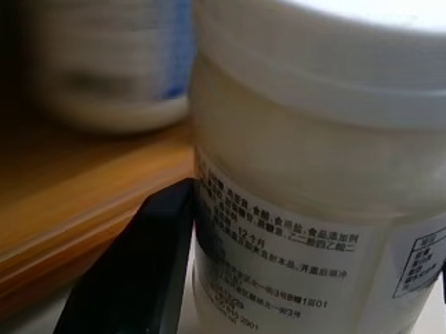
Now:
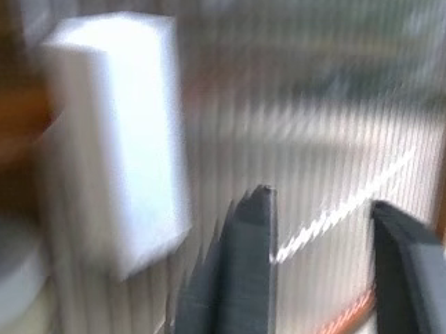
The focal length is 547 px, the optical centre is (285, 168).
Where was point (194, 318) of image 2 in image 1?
on the gripper
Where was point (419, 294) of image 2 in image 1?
on the gripper
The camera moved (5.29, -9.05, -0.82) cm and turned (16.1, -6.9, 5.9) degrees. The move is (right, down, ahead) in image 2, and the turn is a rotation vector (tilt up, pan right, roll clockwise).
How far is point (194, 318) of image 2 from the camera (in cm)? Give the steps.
Match in image 1: it moves with the camera, so can't triangulate
Depth by eye ≈ 7.7 cm
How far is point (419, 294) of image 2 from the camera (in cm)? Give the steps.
Match in image 1: it moves with the camera, so can't triangulate
Depth by eye ≈ 8.2 cm
